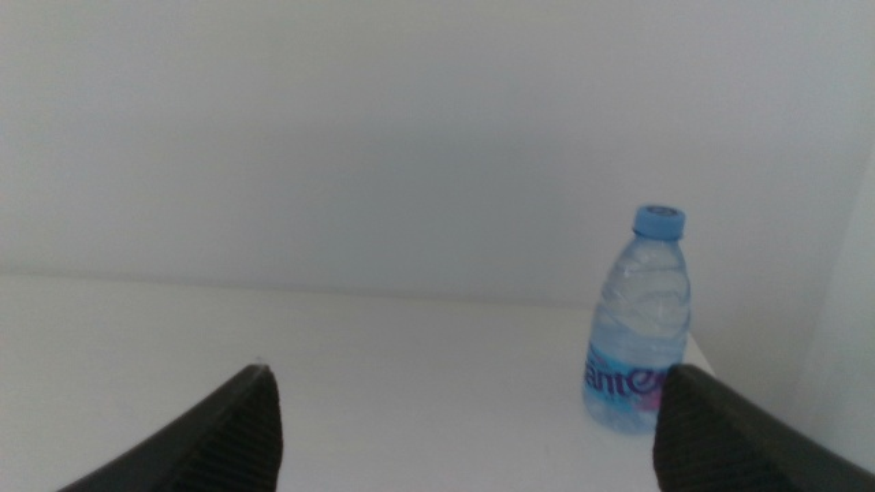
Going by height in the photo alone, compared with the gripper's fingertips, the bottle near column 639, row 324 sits higher.
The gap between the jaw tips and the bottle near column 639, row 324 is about 33 centimeters.
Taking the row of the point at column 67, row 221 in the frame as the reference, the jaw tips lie below it.
